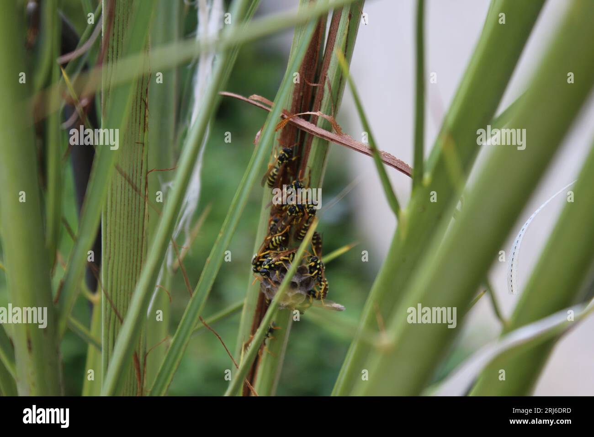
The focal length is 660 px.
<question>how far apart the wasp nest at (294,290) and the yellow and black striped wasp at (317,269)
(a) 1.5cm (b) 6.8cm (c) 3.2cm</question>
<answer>a</answer>
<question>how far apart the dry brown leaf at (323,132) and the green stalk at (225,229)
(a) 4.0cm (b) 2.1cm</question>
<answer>a</answer>
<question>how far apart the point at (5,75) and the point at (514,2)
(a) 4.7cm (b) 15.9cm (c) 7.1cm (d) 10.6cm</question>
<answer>d</answer>
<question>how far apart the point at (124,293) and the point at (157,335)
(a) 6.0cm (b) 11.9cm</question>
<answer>a</answer>
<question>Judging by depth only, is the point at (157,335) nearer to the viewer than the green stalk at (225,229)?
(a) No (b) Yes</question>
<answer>a</answer>
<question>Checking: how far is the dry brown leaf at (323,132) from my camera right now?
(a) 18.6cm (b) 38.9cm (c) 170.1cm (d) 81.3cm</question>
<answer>a</answer>
